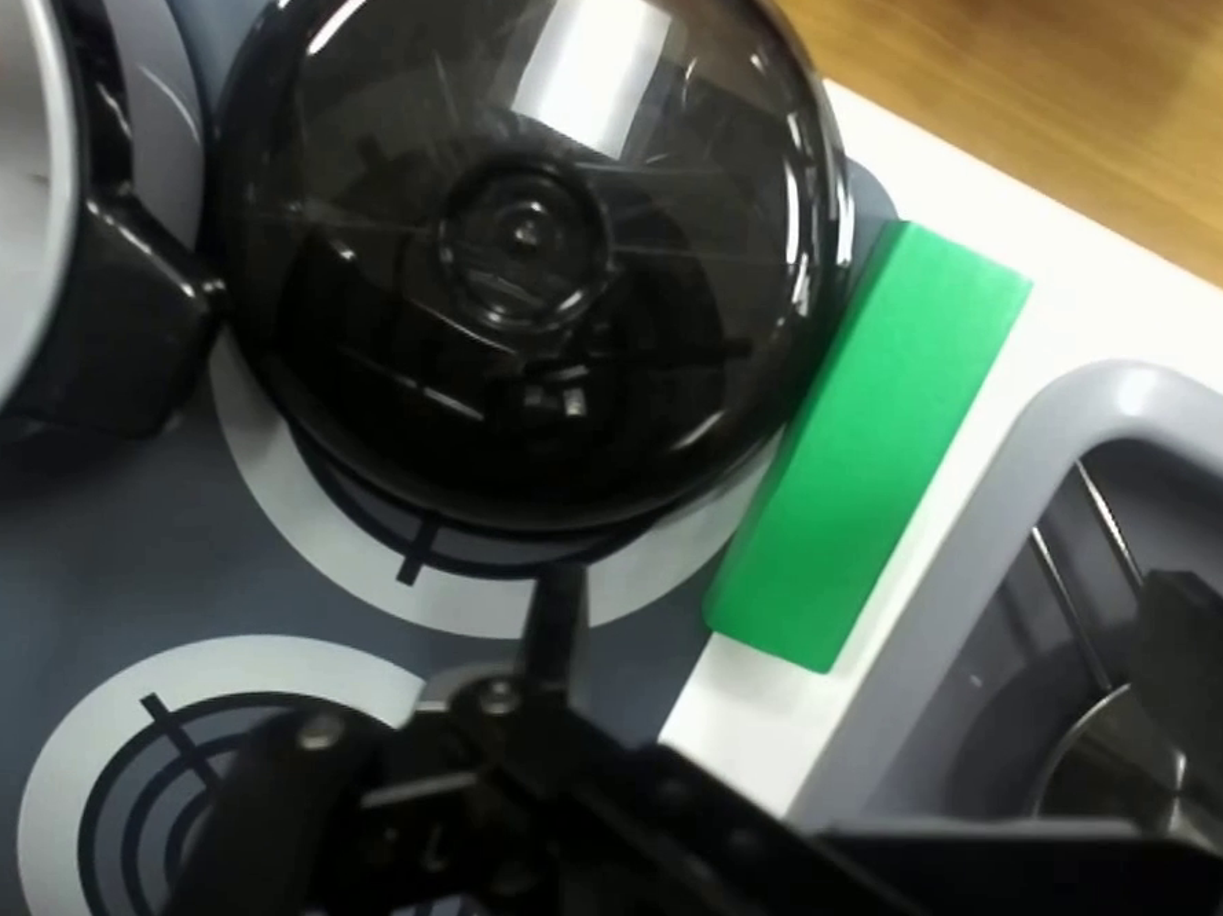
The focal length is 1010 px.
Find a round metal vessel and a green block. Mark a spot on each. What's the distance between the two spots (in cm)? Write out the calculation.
Round metal vessel: pixel (1105, 759), depth ≈ 30.5 cm
Green block: pixel (872, 450), depth ≈ 19.9 cm
Gap across the image ≈ 12.8 cm
Depth gap = 30.5 − 19.9 = 10.6 cm
Straight-line distance = √(gap across the image² + depth gap²) = √(12.8² + 10.6²) = 16.6 cm
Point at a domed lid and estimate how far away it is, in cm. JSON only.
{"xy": [391, 325], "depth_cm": 19.1}
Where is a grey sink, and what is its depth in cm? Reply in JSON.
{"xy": [995, 545], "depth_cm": 22.0}
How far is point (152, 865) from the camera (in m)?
0.23
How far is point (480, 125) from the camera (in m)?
0.18
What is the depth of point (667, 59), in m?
0.18
